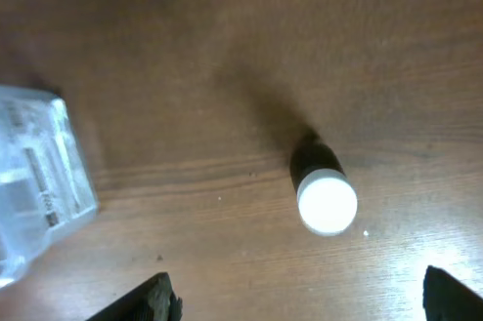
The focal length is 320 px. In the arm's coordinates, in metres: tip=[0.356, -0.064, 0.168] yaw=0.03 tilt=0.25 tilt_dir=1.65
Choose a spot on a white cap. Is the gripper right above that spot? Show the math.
White cap: pixel (326, 194)
Going straight down, the gripper lands at: (289, 177)
Error right in the image ≈ 0.019 m
Error up in the image ≈ 0.012 m, after correcting for the viewing angle (in raw pixels, the point is below the landing spot)
Image right, in the arm's axes = (cos(yaw), sin(yaw)) = (cos(0.03), sin(0.03)) = (1.000, 0.030)
Image up, in the arm's axes = (-sin(yaw), cos(yaw)) = (-0.030, 1.000)
Move = error right × image right + error up × image up = 0.019 × (1.000, 0.030) + 0.012 × (-0.030, 1.000) = (0.019, 0.013) m
Target = tip + move = (0.356, -0.064) + (0.019, 0.013) = (0.375, -0.051) m
Length of the move = √(0.019² + 0.013²) = 0.023 m
Lined up (within 0.02 m)? 0.023 ≥ 0.02, so no
